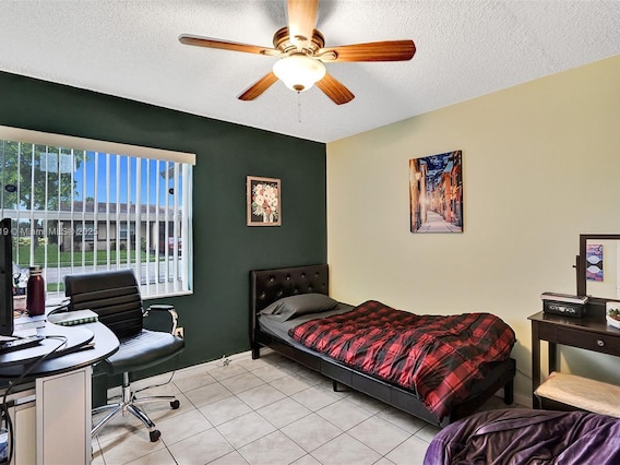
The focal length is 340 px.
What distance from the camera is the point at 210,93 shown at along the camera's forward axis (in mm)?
2712

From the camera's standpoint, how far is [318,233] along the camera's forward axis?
167 inches

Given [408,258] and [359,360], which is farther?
[408,258]

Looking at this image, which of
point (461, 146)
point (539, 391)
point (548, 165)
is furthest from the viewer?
point (461, 146)

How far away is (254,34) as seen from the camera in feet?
6.34

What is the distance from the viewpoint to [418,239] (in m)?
3.32

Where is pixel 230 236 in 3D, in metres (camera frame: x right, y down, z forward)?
(-0.82, 0.04, 3.48)

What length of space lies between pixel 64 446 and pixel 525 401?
2937mm

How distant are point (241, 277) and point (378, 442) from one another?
6.62 ft

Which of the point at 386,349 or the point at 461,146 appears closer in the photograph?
the point at 386,349

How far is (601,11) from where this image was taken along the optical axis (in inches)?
68.4

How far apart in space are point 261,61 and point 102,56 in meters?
1.02

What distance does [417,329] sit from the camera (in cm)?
251

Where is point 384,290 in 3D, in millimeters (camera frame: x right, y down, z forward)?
(810, 635, 3644)

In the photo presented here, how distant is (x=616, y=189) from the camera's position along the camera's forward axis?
7.27 ft

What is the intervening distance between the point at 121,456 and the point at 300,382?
1.44m

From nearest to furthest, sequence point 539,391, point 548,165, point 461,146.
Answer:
point 539,391
point 548,165
point 461,146

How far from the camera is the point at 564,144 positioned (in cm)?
243

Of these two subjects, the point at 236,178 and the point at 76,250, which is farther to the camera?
the point at 236,178

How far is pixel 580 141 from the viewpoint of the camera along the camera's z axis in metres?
2.36

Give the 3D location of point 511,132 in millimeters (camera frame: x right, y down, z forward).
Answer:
(1606, -797, 2687)

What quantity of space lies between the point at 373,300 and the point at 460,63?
2341 mm

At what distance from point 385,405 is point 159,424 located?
1.66 m
